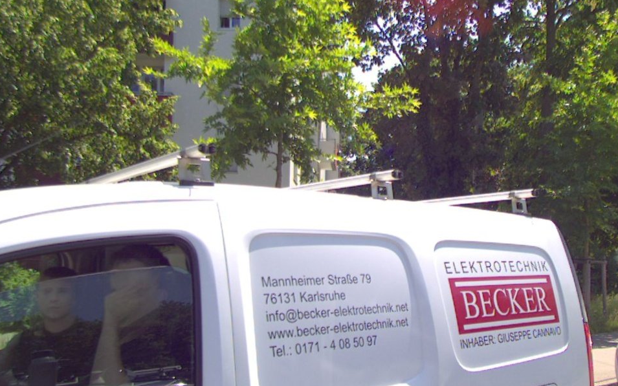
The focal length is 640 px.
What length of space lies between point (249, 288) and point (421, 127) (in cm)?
1478

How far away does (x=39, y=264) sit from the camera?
1782 mm

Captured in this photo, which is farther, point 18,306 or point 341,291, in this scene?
point 341,291

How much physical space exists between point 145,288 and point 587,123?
1254 centimetres

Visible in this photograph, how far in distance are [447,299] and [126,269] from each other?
130cm

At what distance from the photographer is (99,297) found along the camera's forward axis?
5.82ft

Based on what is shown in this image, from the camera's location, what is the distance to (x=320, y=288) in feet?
7.13

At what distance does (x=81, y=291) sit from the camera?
5.72ft

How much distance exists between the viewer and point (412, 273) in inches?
97.7

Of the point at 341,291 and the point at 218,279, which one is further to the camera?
the point at 341,291

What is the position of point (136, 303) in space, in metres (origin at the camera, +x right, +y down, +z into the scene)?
(-0.54, 0.34, 2.02)

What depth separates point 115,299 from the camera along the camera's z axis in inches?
71.3

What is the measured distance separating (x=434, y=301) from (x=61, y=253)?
141 centimetres

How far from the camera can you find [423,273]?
8.25 feet

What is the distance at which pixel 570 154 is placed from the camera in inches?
506

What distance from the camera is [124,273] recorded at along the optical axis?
2.07 metres

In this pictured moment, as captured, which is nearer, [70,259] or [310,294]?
[70,259]

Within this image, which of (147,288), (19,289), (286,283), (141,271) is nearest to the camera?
(19,289)

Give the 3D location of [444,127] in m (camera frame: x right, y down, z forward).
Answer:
(3.47, -1.59, 16.42)

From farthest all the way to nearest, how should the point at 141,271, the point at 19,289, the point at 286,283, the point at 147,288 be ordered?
the point at 286,283, the point at 147,288, the point at 141,271, the point at 19,289

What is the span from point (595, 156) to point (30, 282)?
13261mm

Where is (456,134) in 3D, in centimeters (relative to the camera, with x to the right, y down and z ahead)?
(368, -139, 1598)

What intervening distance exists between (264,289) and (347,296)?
0.36 m
